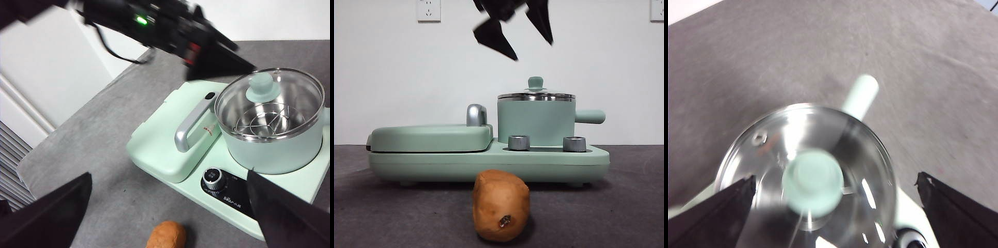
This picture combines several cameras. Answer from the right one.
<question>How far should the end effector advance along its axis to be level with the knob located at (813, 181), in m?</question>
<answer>I'd say 0.038 m.</answer>
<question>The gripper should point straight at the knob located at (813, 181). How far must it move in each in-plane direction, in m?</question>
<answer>0.018 m left and 0.027 m down should do it.</answer>
